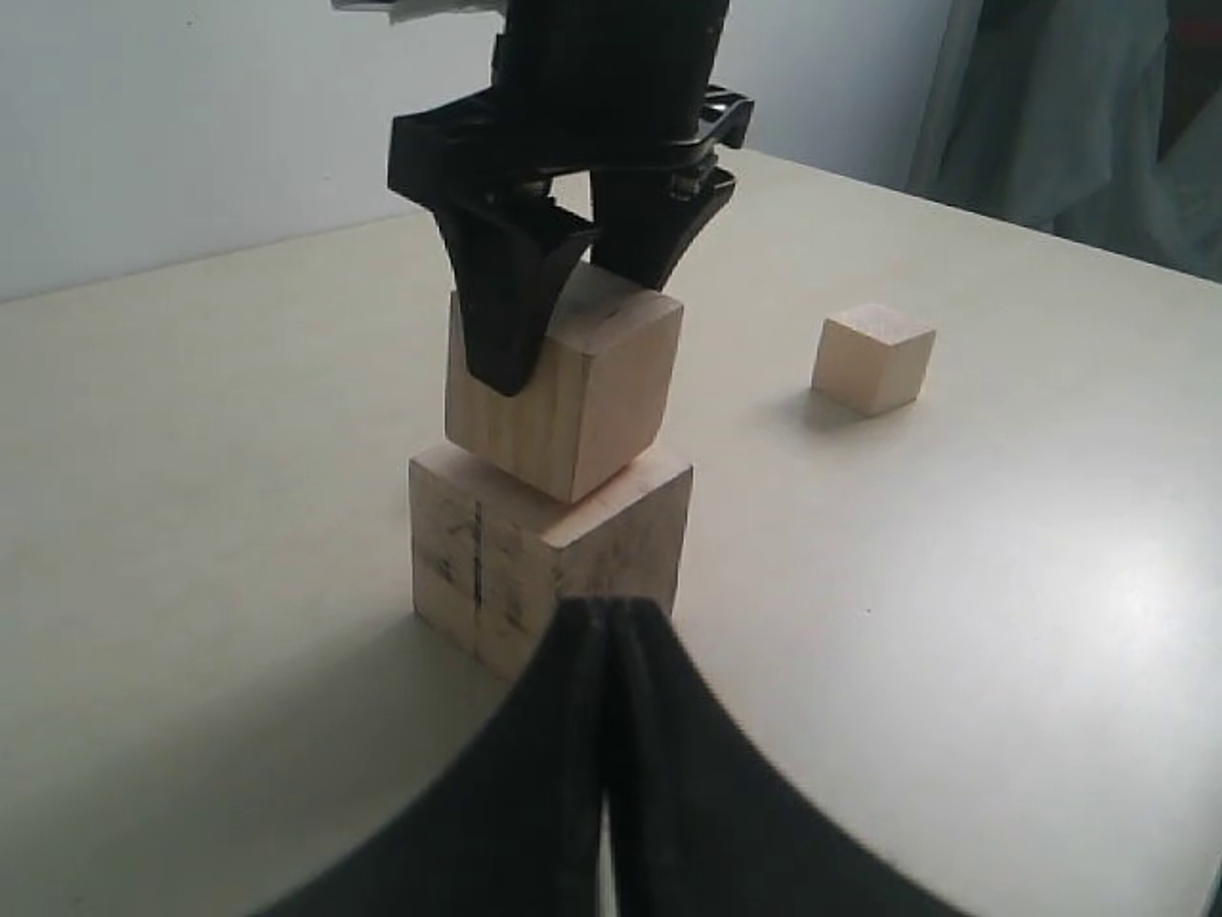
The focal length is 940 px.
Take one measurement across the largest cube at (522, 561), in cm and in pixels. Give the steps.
True span ~ 10.9 cm
Edges: (412, 561), (677, 563)
Span in the image = sqrt((677 - 412)**2 + (563 - 561)**2) = 265 px
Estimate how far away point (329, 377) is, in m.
0.573
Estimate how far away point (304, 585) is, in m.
0.415
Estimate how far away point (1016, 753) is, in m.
0.360
